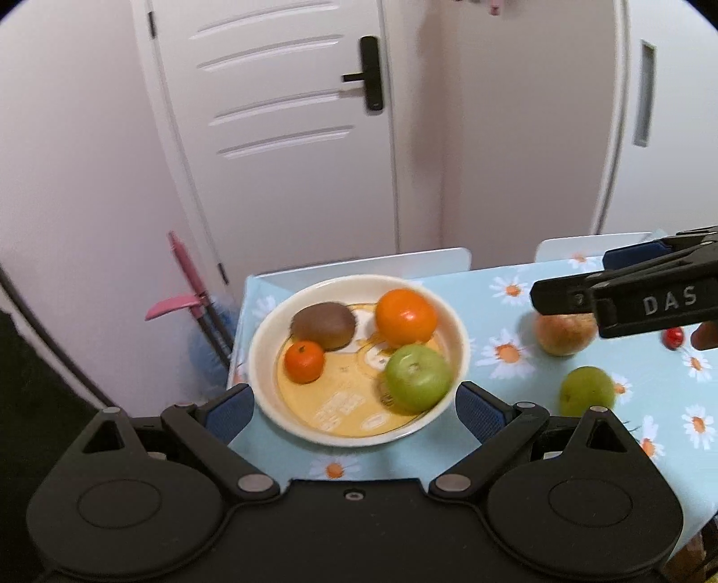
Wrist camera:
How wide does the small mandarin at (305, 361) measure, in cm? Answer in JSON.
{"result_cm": 3.8}
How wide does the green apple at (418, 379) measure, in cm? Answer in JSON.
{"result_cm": 5.4}
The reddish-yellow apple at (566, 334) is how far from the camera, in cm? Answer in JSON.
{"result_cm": 26.7}
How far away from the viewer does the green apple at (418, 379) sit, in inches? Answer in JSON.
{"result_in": 9.7}
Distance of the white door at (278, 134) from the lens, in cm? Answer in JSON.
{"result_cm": 102.4}
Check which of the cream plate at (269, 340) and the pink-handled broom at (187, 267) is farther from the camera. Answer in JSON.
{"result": "pink-handled broom"}
